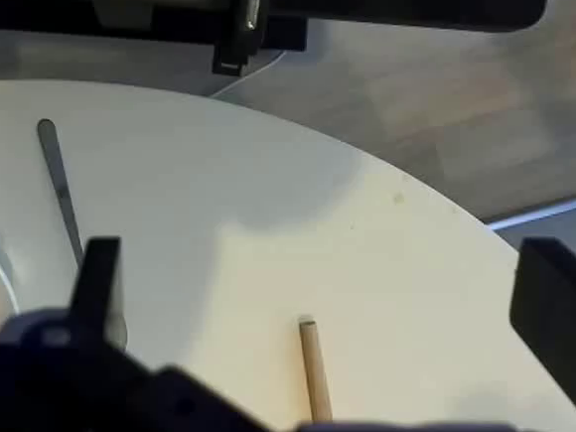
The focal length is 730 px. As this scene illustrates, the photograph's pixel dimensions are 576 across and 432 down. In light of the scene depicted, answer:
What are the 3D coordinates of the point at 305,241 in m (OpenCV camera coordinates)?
(0.012, 0.020, 0.574)

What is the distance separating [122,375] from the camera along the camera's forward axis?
9.8 cm

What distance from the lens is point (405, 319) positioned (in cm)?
60.2

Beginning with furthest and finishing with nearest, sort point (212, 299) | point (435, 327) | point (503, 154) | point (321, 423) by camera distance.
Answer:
point (503, 154) → point (435, 327) → point (212, 299) → point (321, 423)

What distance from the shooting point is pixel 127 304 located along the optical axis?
1.797 ft

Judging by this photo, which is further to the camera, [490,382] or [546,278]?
[490,382]

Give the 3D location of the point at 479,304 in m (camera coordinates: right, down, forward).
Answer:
(0.149, 0.070, 0.614)

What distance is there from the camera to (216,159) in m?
0.55

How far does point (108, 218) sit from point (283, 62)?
33.68 inches

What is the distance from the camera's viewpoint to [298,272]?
1.891 feet

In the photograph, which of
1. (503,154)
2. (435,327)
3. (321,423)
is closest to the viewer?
(321,423)

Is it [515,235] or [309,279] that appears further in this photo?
[515,235]

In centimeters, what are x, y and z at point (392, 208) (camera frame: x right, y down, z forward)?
(7.9, -0.7, 58.7)

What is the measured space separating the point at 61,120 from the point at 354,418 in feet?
1.08

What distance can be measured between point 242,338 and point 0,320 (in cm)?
18.4

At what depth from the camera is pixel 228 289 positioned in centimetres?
56.5

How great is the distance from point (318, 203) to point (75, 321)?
1.507 ft

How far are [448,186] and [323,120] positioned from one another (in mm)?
271

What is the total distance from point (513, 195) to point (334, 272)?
3.160ft

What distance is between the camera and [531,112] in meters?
1.45

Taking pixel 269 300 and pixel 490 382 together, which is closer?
pixel 269 300

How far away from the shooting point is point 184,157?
0.54 meters

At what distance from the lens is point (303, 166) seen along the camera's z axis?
1.856 feet
